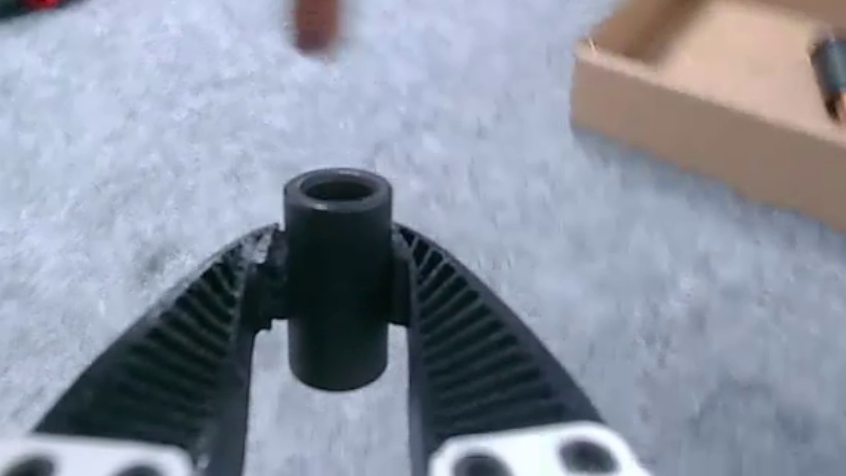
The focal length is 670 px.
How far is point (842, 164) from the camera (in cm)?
23.3
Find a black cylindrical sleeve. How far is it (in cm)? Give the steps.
Pixel: (338, 307)
Edges: (339, 168), (339, 391)
Size in the image = 391 - 168 = 223 px
Real size ≈ 3.9 cm
Distance from the camera = focal length × real size / size in the image = 670 × 3.9 / 223 = 11.7 cm
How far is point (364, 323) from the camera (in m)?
0.11
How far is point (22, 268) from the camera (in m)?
0.28
